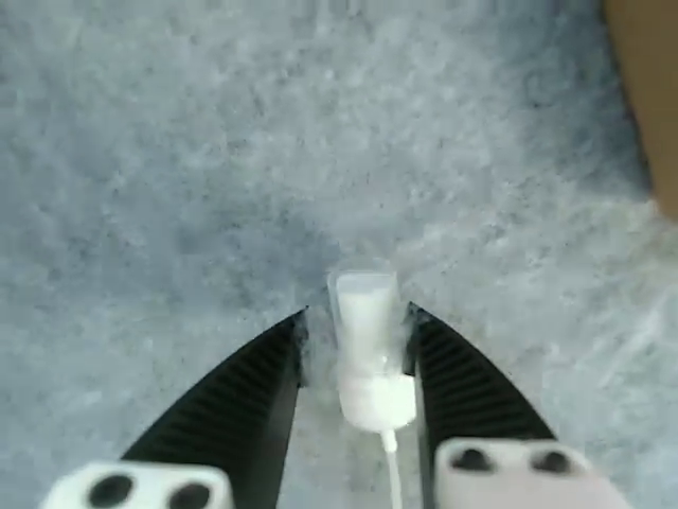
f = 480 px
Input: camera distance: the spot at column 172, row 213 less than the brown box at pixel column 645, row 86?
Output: nope
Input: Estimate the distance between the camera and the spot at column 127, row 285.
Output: 4.9 inches
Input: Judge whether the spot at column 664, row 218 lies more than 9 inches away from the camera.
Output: nope
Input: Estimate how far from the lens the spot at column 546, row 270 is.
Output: 4.9 inches
